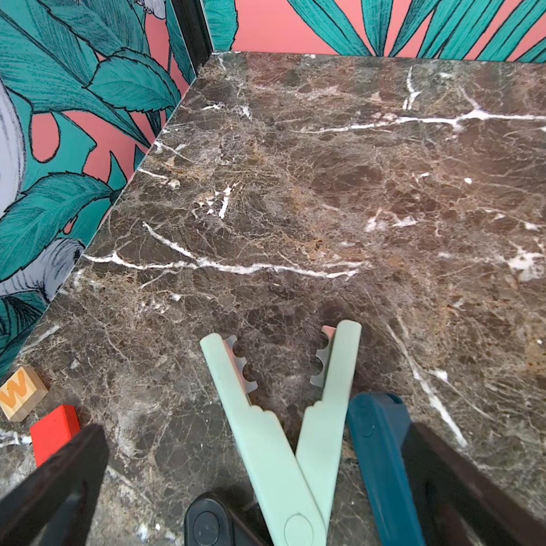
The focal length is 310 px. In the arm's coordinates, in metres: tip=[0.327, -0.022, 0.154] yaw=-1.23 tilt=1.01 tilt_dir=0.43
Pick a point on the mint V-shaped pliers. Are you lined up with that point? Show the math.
Mint V-shaped pliers: at (292, 480)
Going straight down, the gripper lands at: (280, 449)
Error right in the image ≈ 0.006 m
Error up in the image ≈ -0.015 m
Image right, in the arm's axes = (cos(yaw), sin(yaw)) = (cos(-1.23), sin(-1.23)) = (0.334, -0.942)
Image up, in the arm's axes = (-sin(yaw), cos(yaw)) = (0.942, 0.334)
Move = error right × image right + error up × image up = 0.006 × (0.334, -0.942) + (-0.015) × (0.942, 0.334) = (-0.012, -0.011) m
New position = tip + move = (0.327, -0.022) + (-0.012, -0.011) = (0.315, -0.033) m
Length of the move = √((-0.012)² + (-0.011)²) = 0.016 m
Lined up (within 0.02 m)? 0.016 < 0.02, so yes
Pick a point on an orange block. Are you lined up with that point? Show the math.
Orange block: at (21, 394)
Going straight down, the gripper lands at: (280, 449)
Error right in the image ≈ -0.216 m
Error up in the image ≈ 0.040 m
Image right, in the arm's axes = (cos(yaw), sin(yaw)) = (cos(-1.23), sin(-1.23)) = (0.334, -0.942)
Image up, in the arm's axes = (-sin(yaw), cos(yaw)) = (0.942, 0.334)
Move = error right × image right + error up × image up = -0.216 × (0.334, -0.942) + 0.040 × (0.942, 0.334) = (-0.034, 0.217) m
New position = tip + move = (0.327, -0.022) + (-0.034, 0.217) = (0.293, 0.195) m
Length of the move = √((-0.034)² + 0.217²) = 0.220 m
Lined up (within 0.02 m)? 0.220 ≥ 0.02, so no
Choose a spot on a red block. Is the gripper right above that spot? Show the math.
Red block: at (54, 430)
Going straight down, the gripper lands at: (280, 449)
Error right in the image ≈ -0.175 m
Error up in the image ≈ 0.014 m
Image right, in the arm's axes = (cos(yaw), sin(yaw)) = (cos(-1.23), sin(-1.23)) = (0.334, -0.942)
Image up, in the arm's axes = (-sin(yaw), cos(yaw)) = (0.942, 0.334)
Move = error right × image right + error up × image up = -0.175 × (0.334, -0.942) + 0.014 × (0.942, 0.334) = (-0.045, 0.170) m
New position = tip + move = (0.327, -0.022) + (-0.045, 0.170) = (0.282, 0.148) m
Length of the move = √((-0.045)² + 0.170²) = 0.176 m
Lined up (within 0.02 m)? 0.176 ≥ 0.02, so no
